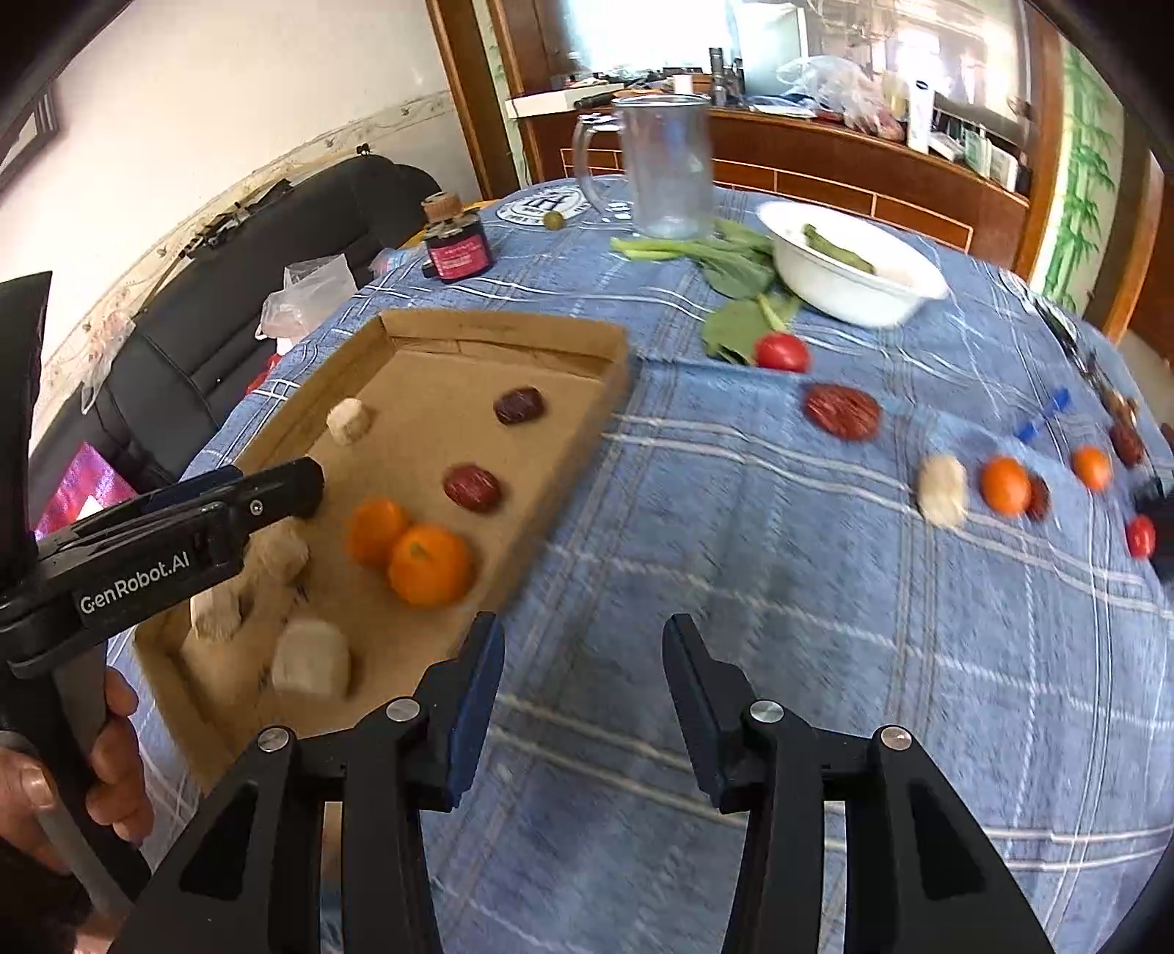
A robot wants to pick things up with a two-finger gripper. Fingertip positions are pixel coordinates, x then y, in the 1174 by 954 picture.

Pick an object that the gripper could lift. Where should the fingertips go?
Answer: [[322, 449], [381, 404]]

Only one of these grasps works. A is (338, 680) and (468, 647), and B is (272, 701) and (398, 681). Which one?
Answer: B

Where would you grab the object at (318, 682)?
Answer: [[313, 745], [331, 597]]

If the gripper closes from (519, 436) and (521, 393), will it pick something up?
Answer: Yes

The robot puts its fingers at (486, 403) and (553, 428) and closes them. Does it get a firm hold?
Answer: Yes

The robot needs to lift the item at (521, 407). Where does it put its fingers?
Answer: [[506, 388], [533, 441]]

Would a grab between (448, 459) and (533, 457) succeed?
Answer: No

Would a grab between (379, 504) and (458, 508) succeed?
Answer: No

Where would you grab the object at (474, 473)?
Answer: [[454, 522], [496, 470]]

